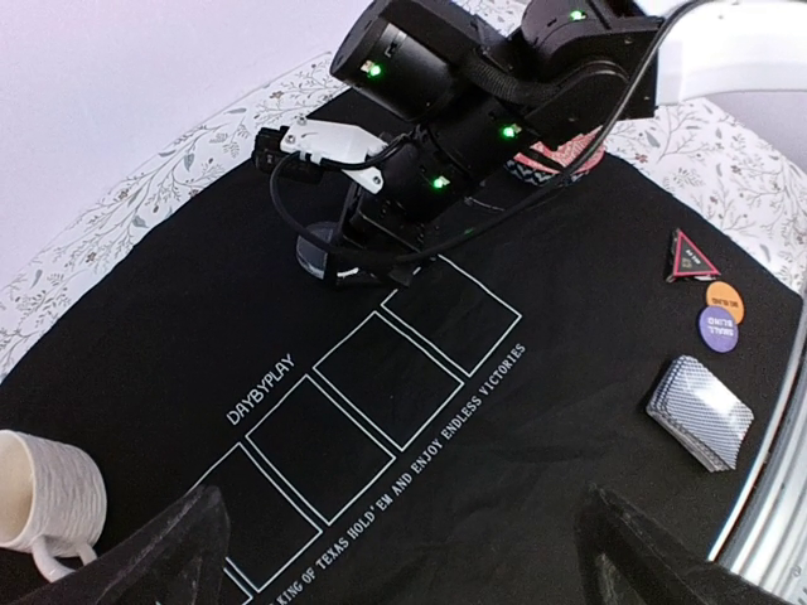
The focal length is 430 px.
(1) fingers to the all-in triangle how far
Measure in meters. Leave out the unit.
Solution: 0.397
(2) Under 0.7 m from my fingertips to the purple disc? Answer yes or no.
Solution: Yes
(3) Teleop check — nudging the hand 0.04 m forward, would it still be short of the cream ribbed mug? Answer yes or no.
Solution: Yes
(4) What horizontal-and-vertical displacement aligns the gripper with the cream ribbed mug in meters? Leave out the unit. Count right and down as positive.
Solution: [-0.252, 0.131]
